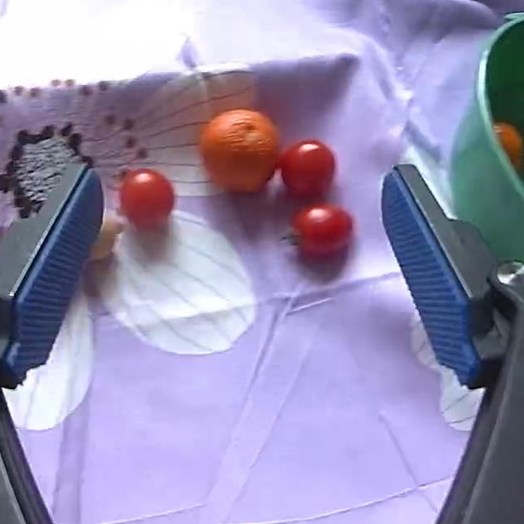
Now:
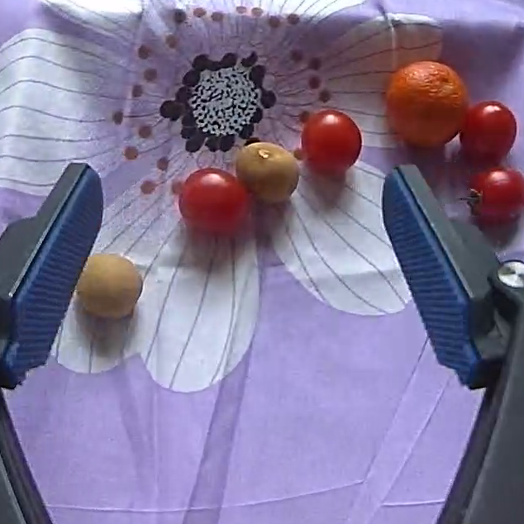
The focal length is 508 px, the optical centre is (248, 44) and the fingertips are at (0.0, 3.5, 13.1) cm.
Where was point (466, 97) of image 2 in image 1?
[278, 140]
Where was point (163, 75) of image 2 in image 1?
out of view
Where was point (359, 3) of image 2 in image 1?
[170, 60]
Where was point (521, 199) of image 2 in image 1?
[344, 233]
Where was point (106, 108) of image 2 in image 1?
out of view
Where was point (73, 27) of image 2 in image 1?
out of view
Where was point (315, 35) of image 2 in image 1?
[125, 98]
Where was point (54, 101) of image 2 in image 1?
out of view
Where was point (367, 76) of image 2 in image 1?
[181, 129]
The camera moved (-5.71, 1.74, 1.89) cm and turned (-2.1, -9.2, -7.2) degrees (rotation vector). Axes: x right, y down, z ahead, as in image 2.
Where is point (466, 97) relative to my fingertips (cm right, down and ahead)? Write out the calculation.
In image 1: (278, 140)
Lens distortion: too large to triangulate
Depth ≈ 23.0 cm
Right of the camera ≈ 10.6 cm
Down from the camera ≈ 2.6 cm
From the fingertips = (right, down, depth) - fingertips = (10.6, 2.6, 23.0) - (0.0, 3.5, 13.1) = (10.6, -0.9, 9.9) cm
Between the fingers? no
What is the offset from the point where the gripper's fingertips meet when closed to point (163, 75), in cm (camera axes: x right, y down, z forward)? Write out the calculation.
In image 1: out of view, so can't triangulate
Depth ≈ 22.9 cm
Right of the camera = (x - centre x) · depth / focal length = (163 - 248) · 22.9 / 508 = -3.8 cm
Down from the camera = (y - centre y) · depth / focal length = (75 - 44) · 22.9 / 508 = 1.4 cm
From the fingertips = (right, down, depth) - fingertips = (-3.8, 1.4, 22.9) - (0.0, 3.5, 13.1) = (-3.8, -2.1, 9.8) cm
Between the fingers? no
